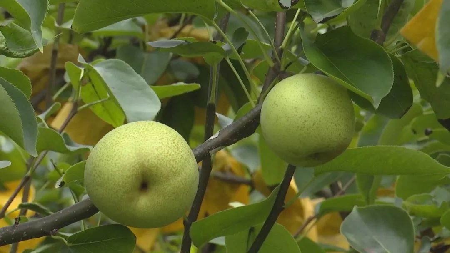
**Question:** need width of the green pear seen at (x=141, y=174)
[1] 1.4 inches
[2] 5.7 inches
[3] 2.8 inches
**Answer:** [3] 2.8 inches

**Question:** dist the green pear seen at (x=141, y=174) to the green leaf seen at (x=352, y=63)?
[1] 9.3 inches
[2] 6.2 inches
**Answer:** [2] 6.2 inches

